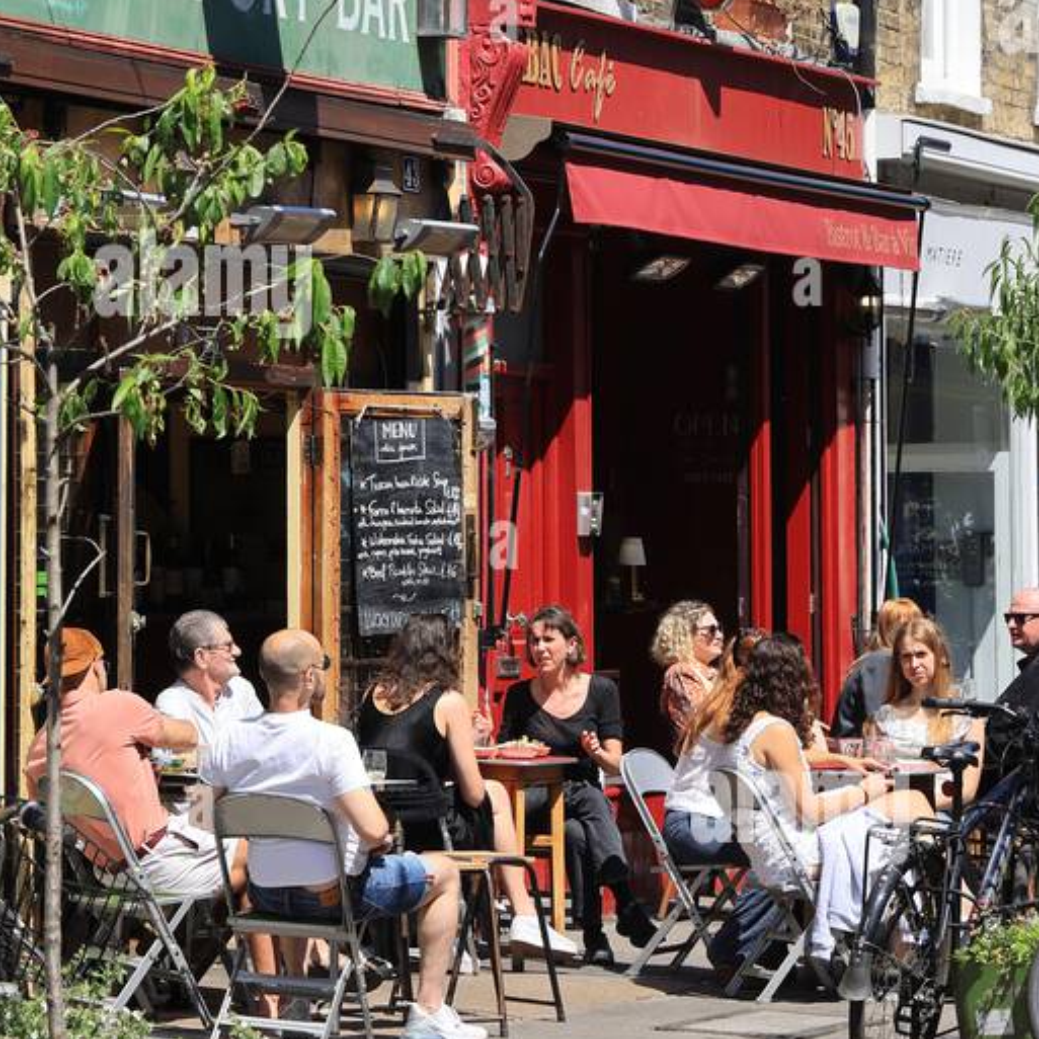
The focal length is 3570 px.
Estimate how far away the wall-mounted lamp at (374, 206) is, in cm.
1517.2
